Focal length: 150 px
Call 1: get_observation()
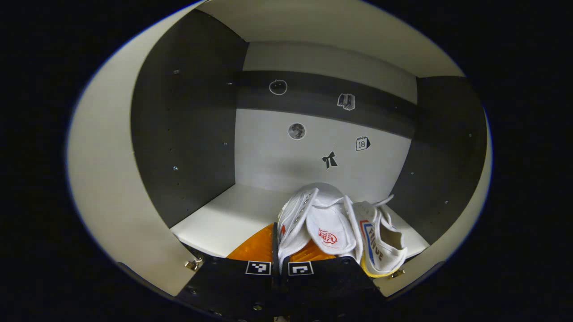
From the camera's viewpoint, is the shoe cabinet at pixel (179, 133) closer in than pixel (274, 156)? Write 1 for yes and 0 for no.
1

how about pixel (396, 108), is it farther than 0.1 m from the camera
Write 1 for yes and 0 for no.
1

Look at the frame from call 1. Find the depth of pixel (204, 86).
Pixel (204, 86) sits about 0.186 m away.

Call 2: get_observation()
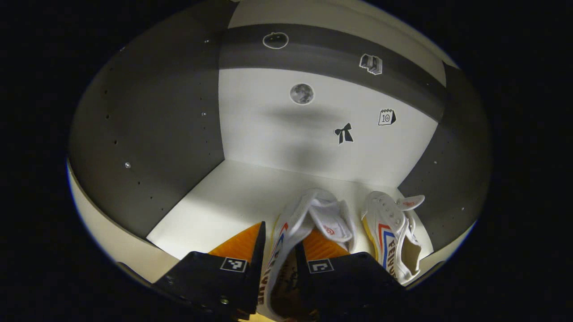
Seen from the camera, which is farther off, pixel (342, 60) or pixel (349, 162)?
It would be pixel (349, 162).

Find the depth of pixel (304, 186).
It's about 0.300 m away.

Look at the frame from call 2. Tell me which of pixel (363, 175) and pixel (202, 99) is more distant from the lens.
pixel (363, 175)

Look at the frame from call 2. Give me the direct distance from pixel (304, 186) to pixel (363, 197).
Best guess: 0.142 m.

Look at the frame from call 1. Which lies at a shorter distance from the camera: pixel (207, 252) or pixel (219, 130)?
Pretty sure it's pixel (207, 252).

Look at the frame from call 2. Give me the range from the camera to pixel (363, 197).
Roughly 0.278 m.

